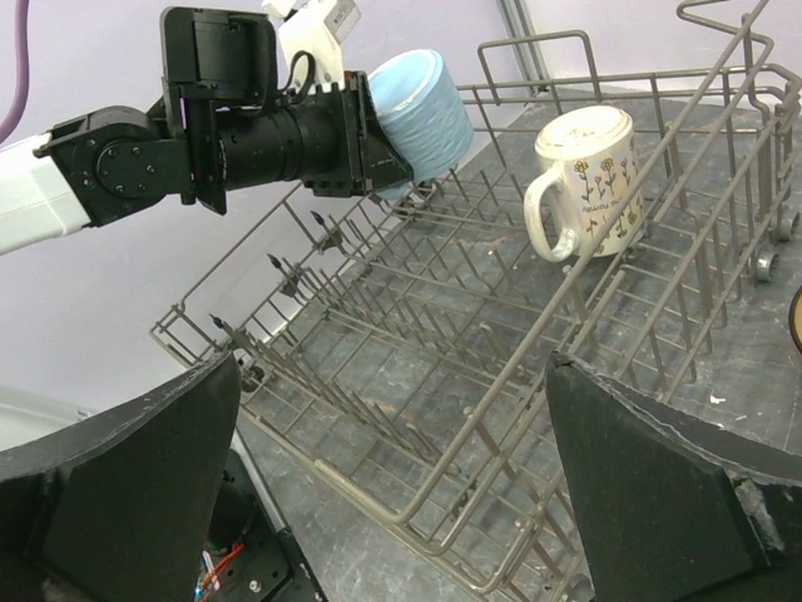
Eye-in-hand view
To grasp the mug at pixel 585,144, the jaws have to slide right.
The axial distance from the jaws to the mug at pixel 585,144 is 32 cm.
